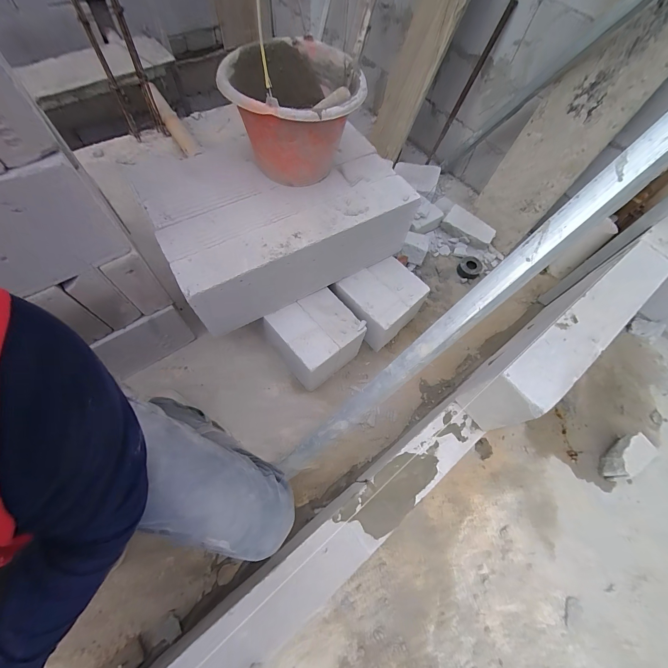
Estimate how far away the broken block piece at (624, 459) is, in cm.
87.2
